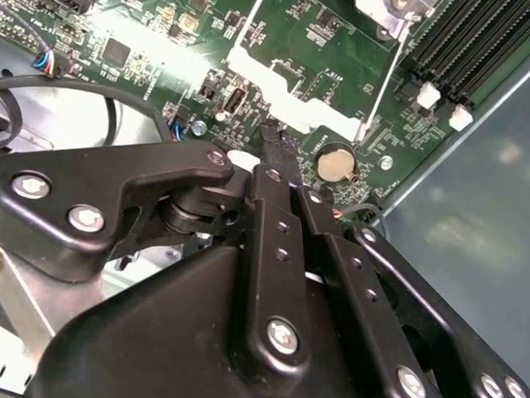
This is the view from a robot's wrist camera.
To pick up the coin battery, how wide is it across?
2.0 cm
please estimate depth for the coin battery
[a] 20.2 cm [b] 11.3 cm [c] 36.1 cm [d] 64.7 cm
[a]
